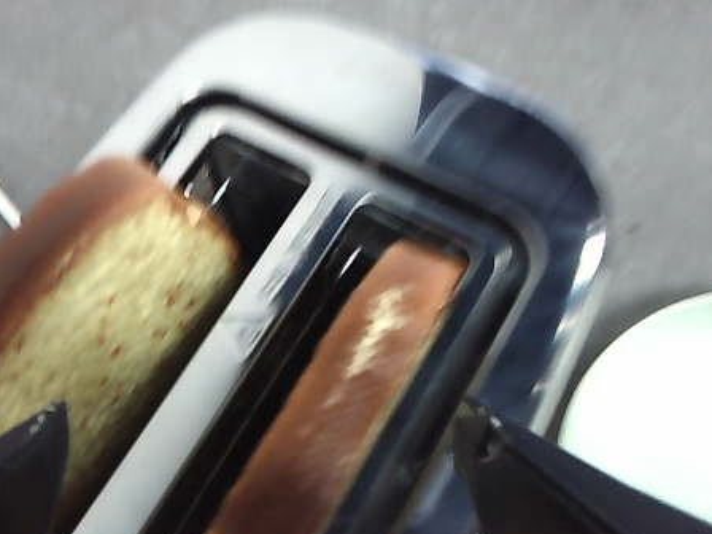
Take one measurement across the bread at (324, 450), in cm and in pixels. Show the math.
Actual size ≈ 2.1 cm
Edge pixels: (273, 421), (360, 471)
Size in the image = √((360 − 273)² + (471 − 421)²) = 100 px
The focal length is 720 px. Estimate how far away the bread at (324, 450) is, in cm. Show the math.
Depth = focal length × actual size / size in the image = 720 × 2.1 / 100 = 15.1 cm
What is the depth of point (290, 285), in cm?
20.6
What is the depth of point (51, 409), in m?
0.124
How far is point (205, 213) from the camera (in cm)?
20.8
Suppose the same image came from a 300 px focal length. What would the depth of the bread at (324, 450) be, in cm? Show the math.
Depth = focal length × actual size / size in the image = 300 × 2.1 / 100 = 6.3 cm
